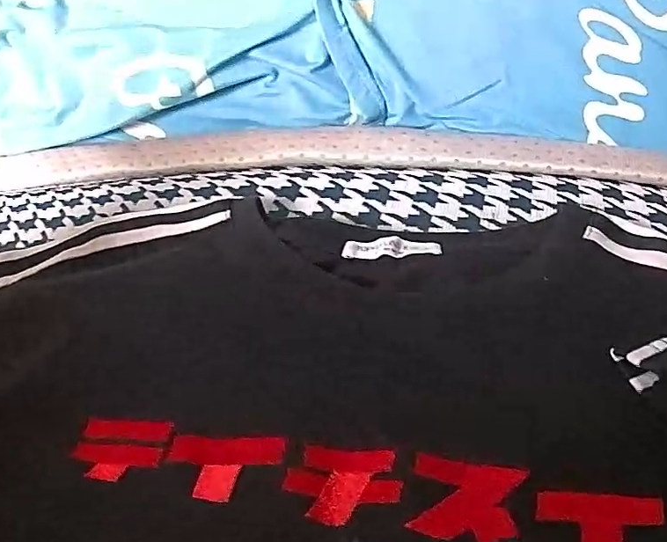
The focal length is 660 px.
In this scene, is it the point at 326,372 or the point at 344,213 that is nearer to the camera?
the point at 326,372

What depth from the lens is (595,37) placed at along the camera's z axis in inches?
14.06

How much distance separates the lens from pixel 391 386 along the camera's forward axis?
24.3 cm

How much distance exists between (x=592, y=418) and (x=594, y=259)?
88 mm

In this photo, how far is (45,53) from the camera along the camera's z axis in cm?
44.0

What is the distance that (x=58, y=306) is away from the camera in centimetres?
29.7

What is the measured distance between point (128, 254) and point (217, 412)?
0.114 meters

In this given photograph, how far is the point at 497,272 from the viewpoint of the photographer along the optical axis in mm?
283

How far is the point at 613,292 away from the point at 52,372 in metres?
0.246

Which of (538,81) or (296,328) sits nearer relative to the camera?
(296,328)

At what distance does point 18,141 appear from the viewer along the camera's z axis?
460 millimetres

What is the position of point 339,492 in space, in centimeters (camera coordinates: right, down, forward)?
(0.1, 7.3, 21.0)

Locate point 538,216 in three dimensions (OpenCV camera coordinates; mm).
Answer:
(103, -30, 323)

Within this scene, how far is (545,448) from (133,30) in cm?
37.6

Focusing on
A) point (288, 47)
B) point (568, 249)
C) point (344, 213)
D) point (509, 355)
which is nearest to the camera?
point (509, 355)

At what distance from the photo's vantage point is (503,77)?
37.9 centimetres

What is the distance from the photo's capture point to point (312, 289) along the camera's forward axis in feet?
0.936

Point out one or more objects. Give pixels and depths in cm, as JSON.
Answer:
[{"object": "black T-shirt", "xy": [332, 361], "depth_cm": 25.5}]
